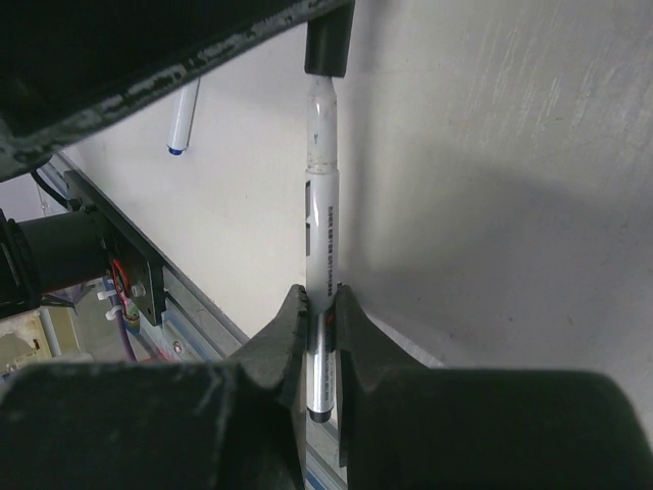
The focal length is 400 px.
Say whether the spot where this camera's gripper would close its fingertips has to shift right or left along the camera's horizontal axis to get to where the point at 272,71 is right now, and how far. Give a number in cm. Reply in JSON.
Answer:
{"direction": "left", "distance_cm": 1.9}

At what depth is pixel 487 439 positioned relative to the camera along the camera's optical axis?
3.1 cm

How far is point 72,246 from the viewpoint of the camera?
1.055 ft

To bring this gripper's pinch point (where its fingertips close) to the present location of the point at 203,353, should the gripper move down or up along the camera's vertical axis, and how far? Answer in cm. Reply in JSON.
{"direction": "down", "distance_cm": 5.7}

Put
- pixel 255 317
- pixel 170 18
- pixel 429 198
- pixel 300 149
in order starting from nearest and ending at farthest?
pixel 170 18 < pixel 429 198 < pixel 300 149 < pixel 255 317

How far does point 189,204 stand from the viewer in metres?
0.229

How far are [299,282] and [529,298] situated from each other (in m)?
0.096

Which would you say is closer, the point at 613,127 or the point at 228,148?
the point at 613,127

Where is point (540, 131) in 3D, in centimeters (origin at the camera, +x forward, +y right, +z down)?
(9.0, 4.8, -2.7)

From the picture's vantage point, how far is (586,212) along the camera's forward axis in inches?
3.44

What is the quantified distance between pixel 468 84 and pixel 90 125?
8.4 centimetres

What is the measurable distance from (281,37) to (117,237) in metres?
0.242

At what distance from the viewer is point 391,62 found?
11.2 centimetres

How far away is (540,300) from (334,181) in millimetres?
63

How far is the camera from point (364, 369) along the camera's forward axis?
7.4 cm

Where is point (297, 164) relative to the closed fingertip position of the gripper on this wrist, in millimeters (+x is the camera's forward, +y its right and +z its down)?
(3, -10, -49)

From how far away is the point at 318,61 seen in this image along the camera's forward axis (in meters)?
0.098

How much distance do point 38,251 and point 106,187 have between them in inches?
2.83

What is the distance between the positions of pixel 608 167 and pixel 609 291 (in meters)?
0.028

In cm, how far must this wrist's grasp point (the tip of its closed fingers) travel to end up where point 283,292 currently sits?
3.9

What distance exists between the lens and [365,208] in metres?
0.134

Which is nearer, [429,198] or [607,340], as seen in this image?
[607,340]

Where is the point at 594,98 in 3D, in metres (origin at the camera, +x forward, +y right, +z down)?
(0.081, 0.055, -0.031)

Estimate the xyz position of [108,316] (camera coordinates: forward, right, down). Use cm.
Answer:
(42.7, -23.8, 7.5)

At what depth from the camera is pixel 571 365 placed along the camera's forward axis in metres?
0.099

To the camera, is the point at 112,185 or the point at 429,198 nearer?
the point at 429,198

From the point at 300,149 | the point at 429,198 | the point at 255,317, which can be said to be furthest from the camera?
the point at 255,317
